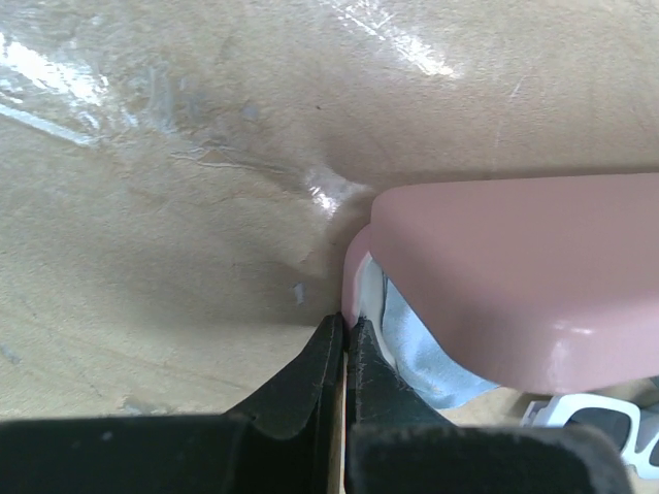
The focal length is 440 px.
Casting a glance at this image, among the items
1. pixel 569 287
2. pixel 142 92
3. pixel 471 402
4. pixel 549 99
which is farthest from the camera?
pixel 471 402

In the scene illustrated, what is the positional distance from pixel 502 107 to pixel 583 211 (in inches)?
1.64

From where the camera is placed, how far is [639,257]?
0.079 m

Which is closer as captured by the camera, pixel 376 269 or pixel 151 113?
pixel 151 113

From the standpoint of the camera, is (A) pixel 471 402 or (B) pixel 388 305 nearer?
(B) pixel 388 305

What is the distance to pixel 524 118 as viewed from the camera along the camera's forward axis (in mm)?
129

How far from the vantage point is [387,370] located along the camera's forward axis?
0.095 m

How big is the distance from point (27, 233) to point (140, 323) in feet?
0.125

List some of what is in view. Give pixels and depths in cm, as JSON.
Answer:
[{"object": "pink case", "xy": [599, 268], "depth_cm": 7.6}]

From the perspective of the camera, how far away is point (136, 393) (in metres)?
0.150

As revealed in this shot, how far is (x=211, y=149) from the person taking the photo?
11.4 cm

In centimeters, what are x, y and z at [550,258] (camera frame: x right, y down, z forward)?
(4.1, 0.2, 7.9)

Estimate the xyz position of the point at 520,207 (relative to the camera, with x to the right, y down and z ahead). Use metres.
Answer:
(0.048, -0.010, 0.106)

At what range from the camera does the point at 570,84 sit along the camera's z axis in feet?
0.413

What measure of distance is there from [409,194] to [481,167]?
0.030 meters

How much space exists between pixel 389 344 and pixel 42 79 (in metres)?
0.108

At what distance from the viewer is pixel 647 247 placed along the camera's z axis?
8.3 cm

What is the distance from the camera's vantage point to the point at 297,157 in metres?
0.120
